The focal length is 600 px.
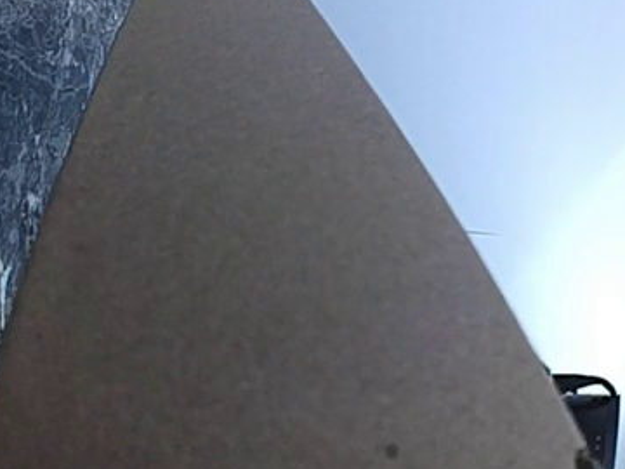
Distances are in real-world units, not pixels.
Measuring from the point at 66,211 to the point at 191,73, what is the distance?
0.05 m

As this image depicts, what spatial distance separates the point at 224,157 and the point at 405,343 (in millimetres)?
43

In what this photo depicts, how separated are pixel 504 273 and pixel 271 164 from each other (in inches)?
30.91

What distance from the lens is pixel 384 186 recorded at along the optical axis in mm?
83

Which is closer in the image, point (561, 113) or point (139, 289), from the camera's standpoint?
point (139, 289)

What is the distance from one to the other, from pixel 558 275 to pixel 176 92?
0.81 m

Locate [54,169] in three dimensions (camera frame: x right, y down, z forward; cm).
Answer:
(-13.6, -3.5, 29.5)

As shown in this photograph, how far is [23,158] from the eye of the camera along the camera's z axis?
0.844 ft

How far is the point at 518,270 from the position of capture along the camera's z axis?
2.680ft

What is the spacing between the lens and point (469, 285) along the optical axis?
0.07 m

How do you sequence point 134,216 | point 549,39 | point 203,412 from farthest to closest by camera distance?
point 549,39, point 134,216, point 203,412

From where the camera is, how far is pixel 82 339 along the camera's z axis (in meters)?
0.06

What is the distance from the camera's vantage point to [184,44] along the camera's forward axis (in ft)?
0.43

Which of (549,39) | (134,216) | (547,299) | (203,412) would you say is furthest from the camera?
(547,299)

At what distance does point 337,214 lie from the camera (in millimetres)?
78

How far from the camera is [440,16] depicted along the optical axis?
0.77m

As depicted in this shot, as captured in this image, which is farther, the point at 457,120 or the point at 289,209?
the point at 457,120

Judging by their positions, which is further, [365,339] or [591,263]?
[591,263]

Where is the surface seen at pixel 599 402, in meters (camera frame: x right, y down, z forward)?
(0.159, 0.092, 0.294)

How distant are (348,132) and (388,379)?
49mm

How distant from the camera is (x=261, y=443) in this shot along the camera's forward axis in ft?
0.17

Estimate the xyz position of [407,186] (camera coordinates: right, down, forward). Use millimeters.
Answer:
(13, -7, 83)

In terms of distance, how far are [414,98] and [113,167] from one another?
73.9cm
